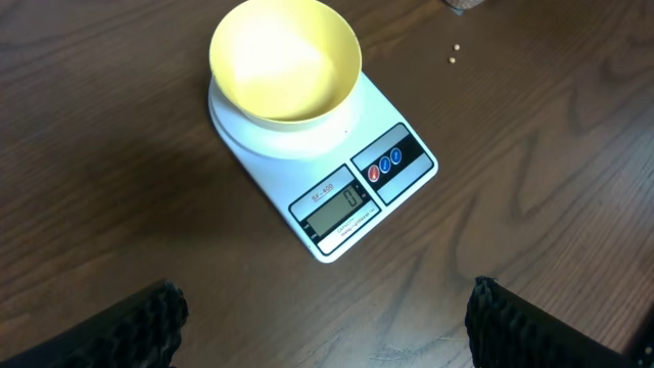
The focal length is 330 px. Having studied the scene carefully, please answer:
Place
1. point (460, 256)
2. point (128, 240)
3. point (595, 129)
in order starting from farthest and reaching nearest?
point (595, 129), point (460, 256), point (128, 240)

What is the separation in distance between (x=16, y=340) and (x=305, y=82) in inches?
12.05

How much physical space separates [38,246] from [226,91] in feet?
0.68

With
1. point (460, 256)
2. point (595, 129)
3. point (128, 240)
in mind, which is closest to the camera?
point (128, 240)

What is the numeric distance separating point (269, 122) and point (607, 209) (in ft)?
1.20

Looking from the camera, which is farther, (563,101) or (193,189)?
(563,101)

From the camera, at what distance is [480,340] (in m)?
0.10

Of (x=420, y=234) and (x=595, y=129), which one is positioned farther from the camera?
(x=595, y=129)

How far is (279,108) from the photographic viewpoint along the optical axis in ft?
0.95

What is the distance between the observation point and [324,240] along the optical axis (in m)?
0.29

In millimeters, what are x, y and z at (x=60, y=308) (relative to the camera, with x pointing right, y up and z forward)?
(-215, -99, 262)

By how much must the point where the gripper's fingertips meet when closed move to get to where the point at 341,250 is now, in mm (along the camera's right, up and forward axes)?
(11, -24, 193)

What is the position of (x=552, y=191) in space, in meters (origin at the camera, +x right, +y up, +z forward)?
(0.236, -0.008, 0.349)

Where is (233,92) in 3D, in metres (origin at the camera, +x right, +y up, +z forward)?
(-0.080, 0.076, 0.274)

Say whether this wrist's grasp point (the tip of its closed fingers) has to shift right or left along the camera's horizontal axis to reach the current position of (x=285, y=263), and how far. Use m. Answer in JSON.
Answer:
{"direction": "left", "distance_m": 0.038}

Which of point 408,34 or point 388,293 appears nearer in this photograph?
point 388,293

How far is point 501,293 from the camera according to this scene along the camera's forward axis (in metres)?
0.09

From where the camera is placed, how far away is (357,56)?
0.886 feet

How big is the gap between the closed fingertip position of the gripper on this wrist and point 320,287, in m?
0.20

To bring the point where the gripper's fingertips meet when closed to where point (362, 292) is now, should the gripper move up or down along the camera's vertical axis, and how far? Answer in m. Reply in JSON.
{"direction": "down", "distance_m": 0.062}

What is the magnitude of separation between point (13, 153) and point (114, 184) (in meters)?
0.09

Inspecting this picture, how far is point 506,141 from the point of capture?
36.0cm

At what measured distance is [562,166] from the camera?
0.36m

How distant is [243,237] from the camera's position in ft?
0.97

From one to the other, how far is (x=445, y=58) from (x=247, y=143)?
0.25m

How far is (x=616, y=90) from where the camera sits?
1.318 ft

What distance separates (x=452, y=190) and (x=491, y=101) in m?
0.12
